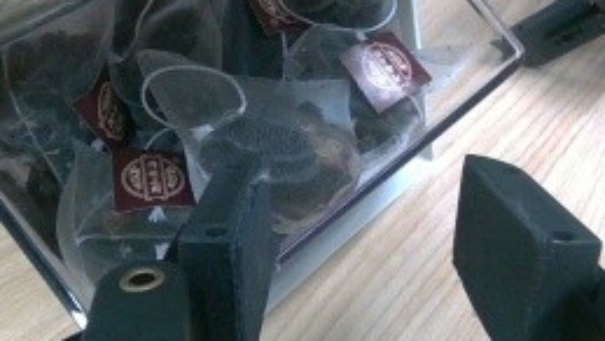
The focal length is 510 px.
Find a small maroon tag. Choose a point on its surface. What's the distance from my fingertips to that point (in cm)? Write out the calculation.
Where the fingertips would meet: pixel (363, 213), depth ≈ 11.4 cm
Small maroon tag: pixel (150, 171), depth ≈ 12.2 cm
Ahead = object depth - fingertip depth = 12.2 - 11.4 = 0.8 cm
Right of the fingertips ≈ -5.0 cm
Down from the fingertips ≈ -1.0 cm
Total distance = √(ahead² + right² + down²) = √(0.8² + (-5.0)² + (-1.0)²) = 5.2 cm
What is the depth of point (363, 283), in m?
0.18
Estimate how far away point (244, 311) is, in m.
0.08
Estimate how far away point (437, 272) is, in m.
0.18
